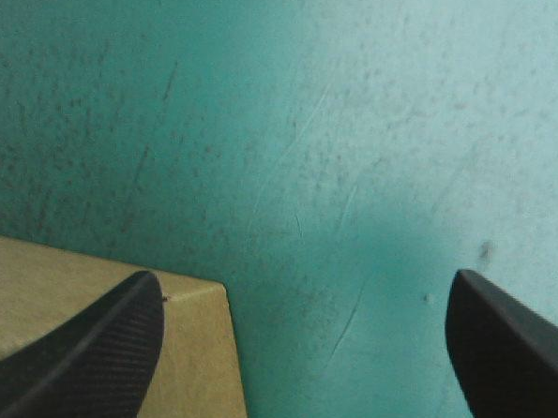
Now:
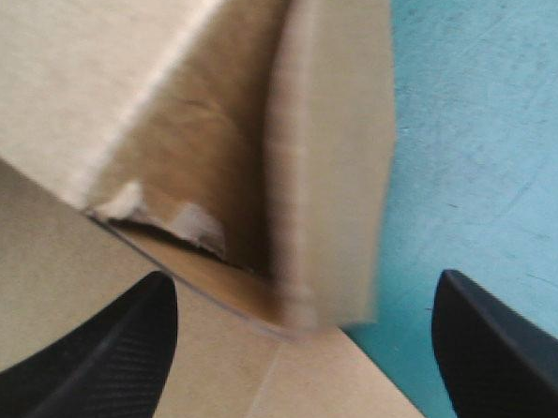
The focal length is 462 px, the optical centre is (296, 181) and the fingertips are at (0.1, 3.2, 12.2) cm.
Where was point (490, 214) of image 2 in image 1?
[329, 344]
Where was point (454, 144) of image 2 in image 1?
[281, 280]
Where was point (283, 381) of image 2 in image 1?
out of view
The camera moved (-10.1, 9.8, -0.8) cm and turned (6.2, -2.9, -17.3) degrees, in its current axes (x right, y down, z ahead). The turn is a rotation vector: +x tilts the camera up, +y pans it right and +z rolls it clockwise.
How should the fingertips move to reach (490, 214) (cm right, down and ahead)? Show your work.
Match in image 1: (329, 344)
Lens distortion: small
Without the rotation = (329, 344) rotated by (-6.2, 2.9, 17.3) degrees = (294, 409)
Parallax in x = 294 - 490 = -196 px
Pixels from centre = 294 - 296 = -2 px
Depth = (focal length * move right - pixels from centre * move ahead) / parallax = (462 * (-10.1) - (-2) * (-0.8)) / (-196) = (-4666.2 - 1.6) / (-196) = -4667.8 / (-196) = 23.8 cm
Right of the camera = (x - centre x) * depth / focal length = (490 - 296) * 23.8 / 462 = 10.0 cm
Down from the camera = (y - centre y) * depth / focal length = (214 - 181) * 23.8 / 462 = 1.7 cm
From the fingertips = (right, down, depth) - fingertips = (10.0, 1.7, 23.8) - (0.1, 3.2, 12.2) = (9.9, -1.5, 11.6) cm
Would closing now pinch that exact spot? no
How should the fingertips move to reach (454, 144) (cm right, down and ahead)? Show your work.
Match in image 1: (281, 280)
Lens distortion: small
Without the rotation = (281, 280) rotated by (-6.2, 2.9, 17.3) degrees = (267, 327)
Parallax in x = 267 - 454 = -187 px
Pixels from centre = 267 - 296 = -29 px
Depth = (focal length * move right - pixels from centre * move ahead) / parallax = (462 * (-10.1) - (-29) * (-0.8)) / (-187) = (-4666.2 - 23.2) / (-187) = -4689.4 / (-187) = 25.1 cm
Right of the camera = (x - centre x) * depth / focal length = (454 - 296) * 25.1 / 462 = 8.6 cm
Down from the camera = (y - centre y) * depth / focal length = (144 - 181) * 25.1 / 462 = -2.0 cm
From the fingertips = (right, down, depth) - fingertips = (8.6, -2.0, 25.1) - (0.1, 3.2, 12.2) = (8.5, -5.2, 12.9) cm
Would closing now pinch that exact spot? no
